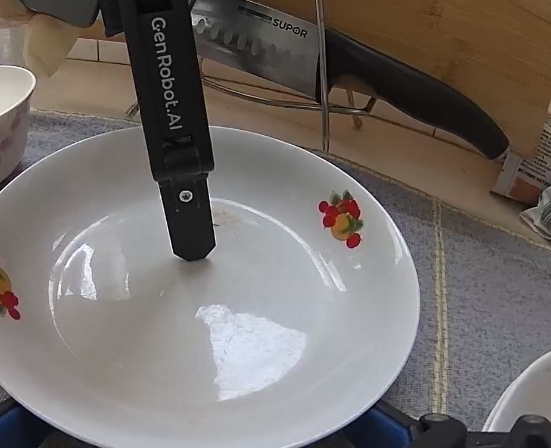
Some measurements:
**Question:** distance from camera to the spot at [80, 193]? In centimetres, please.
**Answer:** 17.1 centimetres

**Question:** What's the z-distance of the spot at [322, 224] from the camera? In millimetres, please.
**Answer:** 193 millimetres

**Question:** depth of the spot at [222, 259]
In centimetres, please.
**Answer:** 17.7 centimetres

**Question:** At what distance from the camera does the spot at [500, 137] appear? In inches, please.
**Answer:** 9.6 inches

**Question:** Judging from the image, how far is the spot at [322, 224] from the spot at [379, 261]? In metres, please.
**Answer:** 0.034 metres

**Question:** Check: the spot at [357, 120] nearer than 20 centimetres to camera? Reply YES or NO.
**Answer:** NO

